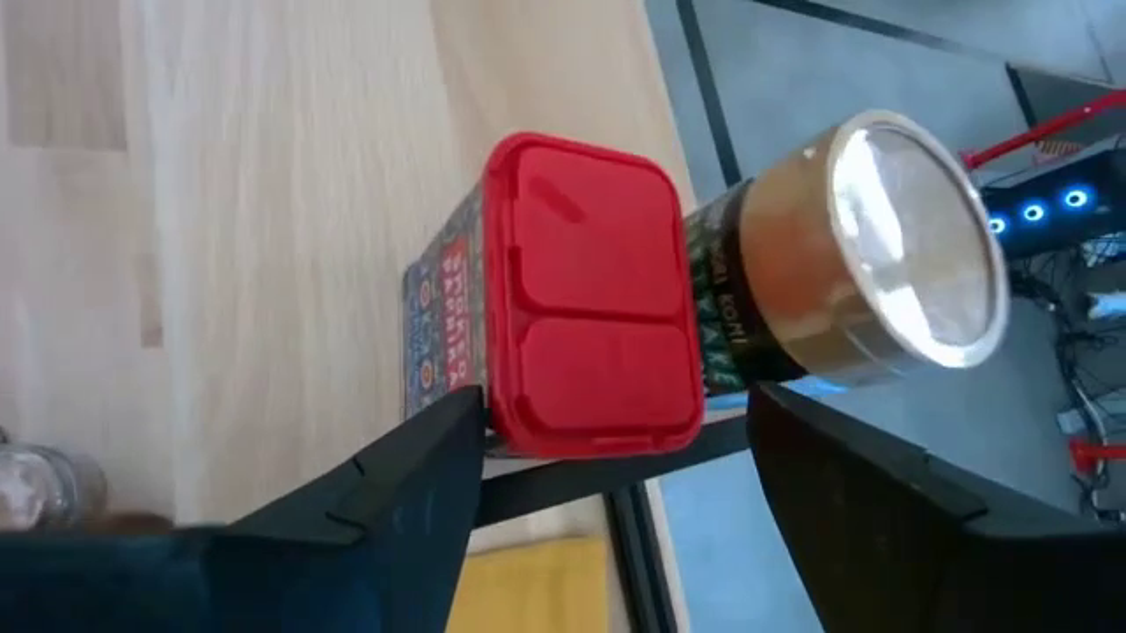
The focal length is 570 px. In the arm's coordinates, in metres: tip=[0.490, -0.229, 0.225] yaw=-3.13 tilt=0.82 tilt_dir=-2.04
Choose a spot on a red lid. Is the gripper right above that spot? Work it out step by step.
Red lid: at (595, 394)
Spot straight below the gripper: (616, 409)
Gap right in the image: about -0.006 m
Gap up in the image: about 0.002 m
Image right, in the arm's axes = (cos(yaw), sin(yaw)) = (cos(-3.13), sin(-3.13)) = (-1.000, -0.012)
Image up, in the arm's axes = (-sin(yaw), cos(yaw)) = (0.012, -1.000)
Move = gap right * image right + gap up * image up = -0.006 * (-1.000, -0.012) + 0.002 * (0.012, -1.000) = (0.006, -0.002) m
Target = tip + move = (0.490, -0.229) + (0.006, -0.002) = (0.496, -0.231) m
Length of the move = sqrt(0.006^2 + (-0.002)^2) = 0.006 m
Lined up (within 0.02 m)? 0.006 < 0.02, so yes
